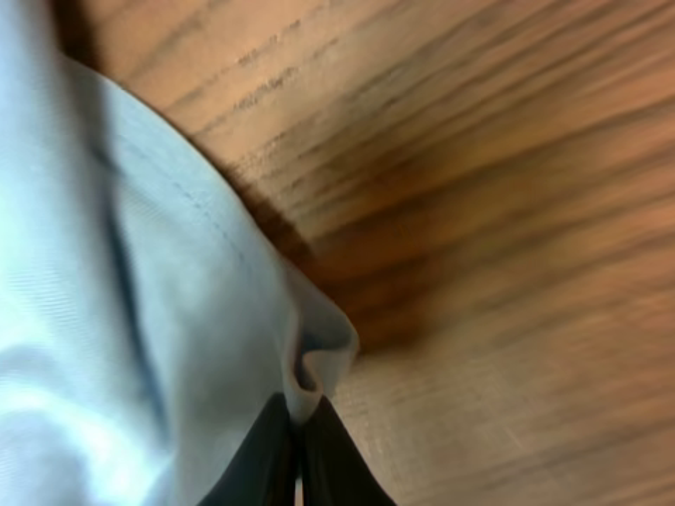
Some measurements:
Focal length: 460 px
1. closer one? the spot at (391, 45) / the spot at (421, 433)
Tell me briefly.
the spot at (391, 45)
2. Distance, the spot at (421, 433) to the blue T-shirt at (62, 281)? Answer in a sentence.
It's about 3.6 in.
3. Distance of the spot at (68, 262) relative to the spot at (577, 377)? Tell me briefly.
approx 4.6 in
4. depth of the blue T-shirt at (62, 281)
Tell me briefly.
Depth: 3.9 in.
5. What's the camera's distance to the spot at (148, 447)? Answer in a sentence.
Its depth is about 4.4 in.
